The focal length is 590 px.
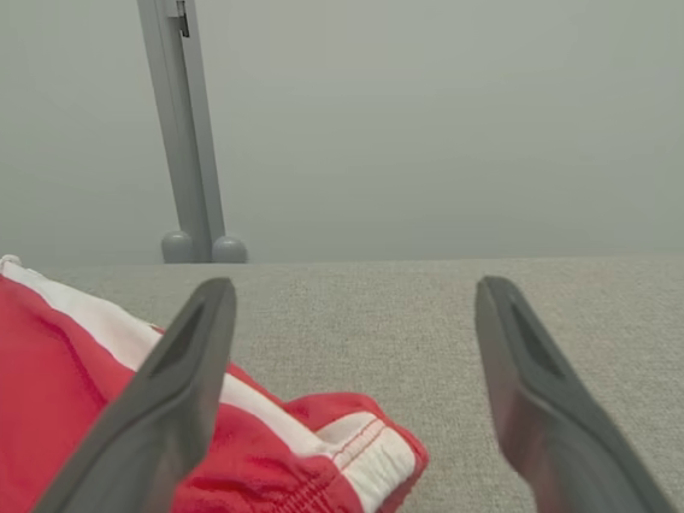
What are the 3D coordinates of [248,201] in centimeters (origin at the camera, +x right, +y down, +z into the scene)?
(-10.9, -6.4, 69.1)

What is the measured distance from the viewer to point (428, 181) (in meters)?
0.670

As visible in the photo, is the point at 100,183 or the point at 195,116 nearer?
the point at 195,116

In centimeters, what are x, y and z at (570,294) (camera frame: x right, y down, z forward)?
(13.7, 2.3, 35.7)

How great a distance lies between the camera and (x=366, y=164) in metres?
0.662

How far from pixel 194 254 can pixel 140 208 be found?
85 millimetres

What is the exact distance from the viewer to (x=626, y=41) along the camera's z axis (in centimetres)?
58.9

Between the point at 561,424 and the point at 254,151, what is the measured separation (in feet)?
2.013

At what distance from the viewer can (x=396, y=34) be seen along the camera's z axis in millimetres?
593

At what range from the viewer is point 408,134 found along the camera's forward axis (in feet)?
2.110

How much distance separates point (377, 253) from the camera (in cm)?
71.8

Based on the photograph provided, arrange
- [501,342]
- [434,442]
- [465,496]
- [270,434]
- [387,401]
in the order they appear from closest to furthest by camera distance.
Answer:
1. [501,342]
2. [270,434]
3. [465,496]
4. [434,442]
5. [387,401]

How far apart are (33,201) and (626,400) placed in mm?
681

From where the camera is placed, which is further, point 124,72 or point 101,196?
point 101,196

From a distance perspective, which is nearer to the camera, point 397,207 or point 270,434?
point 270,434

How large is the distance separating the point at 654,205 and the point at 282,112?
0.434 meters

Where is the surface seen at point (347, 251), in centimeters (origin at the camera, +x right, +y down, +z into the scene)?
(0.6, -0.7, 71.6)

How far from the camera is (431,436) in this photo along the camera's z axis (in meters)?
0.245

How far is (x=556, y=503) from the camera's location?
71 mm

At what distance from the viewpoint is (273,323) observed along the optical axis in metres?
0.327

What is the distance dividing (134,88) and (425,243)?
373 mm

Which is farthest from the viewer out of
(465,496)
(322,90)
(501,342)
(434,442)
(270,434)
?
(322,90)

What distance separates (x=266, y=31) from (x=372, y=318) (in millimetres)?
385
